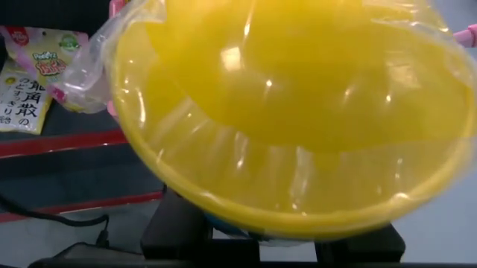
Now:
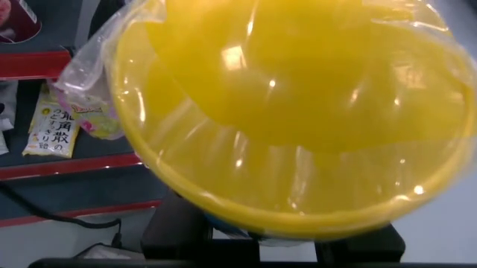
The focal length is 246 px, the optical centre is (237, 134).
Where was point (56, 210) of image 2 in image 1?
[32, 205]
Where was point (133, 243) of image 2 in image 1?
[122, 242]
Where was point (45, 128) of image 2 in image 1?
[8, 99]
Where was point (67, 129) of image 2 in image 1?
[36, 100]
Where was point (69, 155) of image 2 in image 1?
[37, 132]
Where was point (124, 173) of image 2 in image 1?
[112, 162]
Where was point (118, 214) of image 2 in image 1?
[105, 208]
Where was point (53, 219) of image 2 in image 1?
[29, 215]
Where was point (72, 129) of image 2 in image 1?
[43, 101]
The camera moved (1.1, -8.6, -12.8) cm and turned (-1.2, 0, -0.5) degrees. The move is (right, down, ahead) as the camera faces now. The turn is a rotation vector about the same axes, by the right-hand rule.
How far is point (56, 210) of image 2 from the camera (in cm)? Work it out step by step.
Same point in image 1: (32, 205)
Lens distortion: small
Corrected for the turn = (32, 205) rotated by (1.2, 0, 0.5) degrees = (33, 198)
Parallax in x = 33 - 56 = -23 px
Pixels from centre = 33 - 237 = -204 px
Depth = (focal length * move right - pixels from centre * move ahead) / parallax = (246 * 1.1 - (-204) * (-12.8)) / (-23) = (270.6 - 2611.2) / (-23) = -2340.6 / (-23) = 101.8 cm
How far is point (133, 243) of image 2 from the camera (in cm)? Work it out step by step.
Same point in image 1: (122, 242)
Lens distortion: small
Corrected for the turn = (122, 242) rotated by (1.2, 0, 0.5) degrees = (122, 235)
Parallax in x = 122 - 133 = -11 px
Pixels from centre = 122 - 237 = -115 px
Depth = (focal length * move right - pixels from centre * move ahead) / parallax = (246 * 1.1 - (-115) * (-12.8)) / (-11) = (270.6 - 1472) / (-11) = -1201.4 / (-11) = 109.2 cm
